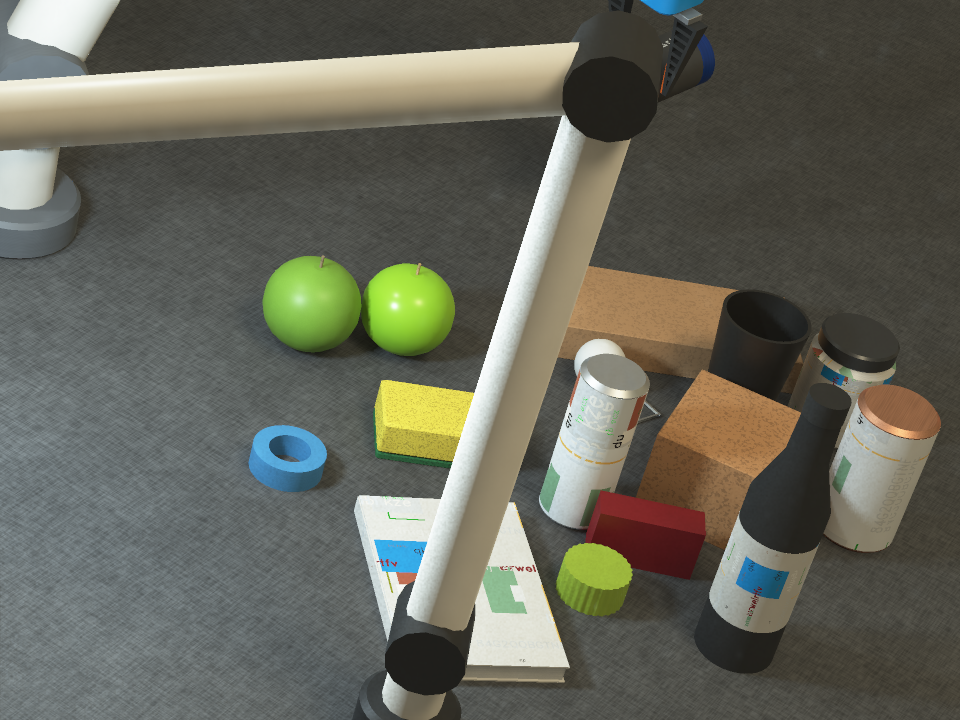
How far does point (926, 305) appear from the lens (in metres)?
2.296

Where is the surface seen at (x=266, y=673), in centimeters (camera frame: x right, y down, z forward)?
(-14.4, 21.2, 169.8)

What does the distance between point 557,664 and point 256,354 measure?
15.67 inches

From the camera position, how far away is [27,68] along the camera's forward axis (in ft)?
6.308

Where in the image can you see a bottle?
(773, 542)

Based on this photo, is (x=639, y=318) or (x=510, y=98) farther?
(x=639, y=318)

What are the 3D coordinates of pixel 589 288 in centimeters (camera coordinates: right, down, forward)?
(9.3, -6.0, 212.3)

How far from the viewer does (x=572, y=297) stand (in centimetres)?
145.8

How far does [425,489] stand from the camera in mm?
1902

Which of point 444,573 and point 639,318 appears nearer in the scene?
point 444,573

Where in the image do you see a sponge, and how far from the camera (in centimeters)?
(419, 423), 191.0 centimeters

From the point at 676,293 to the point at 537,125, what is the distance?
1.057ft

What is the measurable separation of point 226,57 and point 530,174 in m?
0.310

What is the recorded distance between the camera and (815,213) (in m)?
2.387

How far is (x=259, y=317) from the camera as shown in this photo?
2034 millimetres

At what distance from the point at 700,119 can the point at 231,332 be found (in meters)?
0.670

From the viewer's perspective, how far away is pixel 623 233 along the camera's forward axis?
2.274 metres

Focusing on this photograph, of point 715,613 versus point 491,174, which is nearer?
point 715,613

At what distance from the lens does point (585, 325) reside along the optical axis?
2.075 meters
